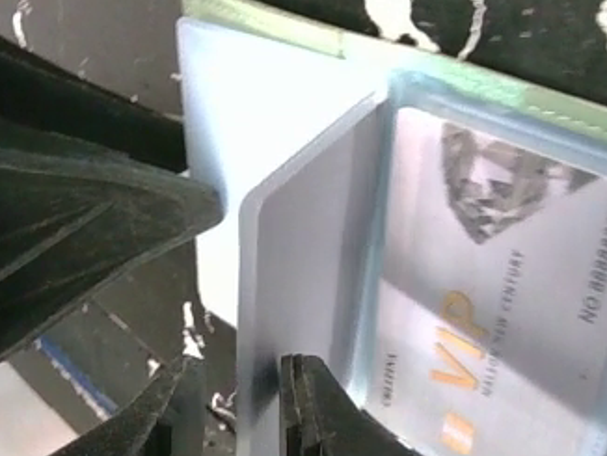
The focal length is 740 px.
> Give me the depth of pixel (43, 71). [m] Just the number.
0.187
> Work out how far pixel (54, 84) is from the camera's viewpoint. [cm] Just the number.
18.9
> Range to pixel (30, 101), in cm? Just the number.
18.8
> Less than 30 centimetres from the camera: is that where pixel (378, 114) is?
Yes
